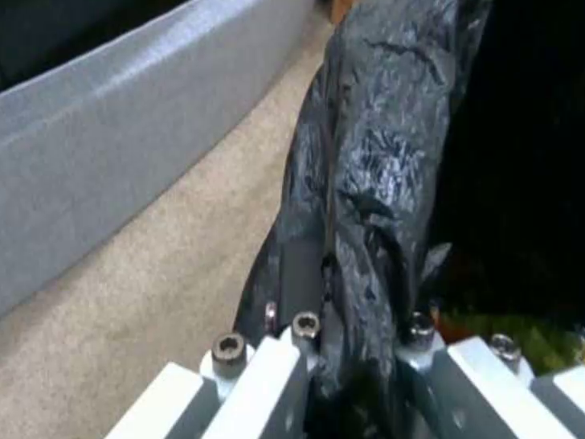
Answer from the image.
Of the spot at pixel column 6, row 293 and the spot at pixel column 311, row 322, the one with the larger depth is the spot at pixel column 6, row 293.
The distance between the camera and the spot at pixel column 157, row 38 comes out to 47.3 centimeters.
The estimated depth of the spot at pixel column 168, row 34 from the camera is 48.2 centimeters.
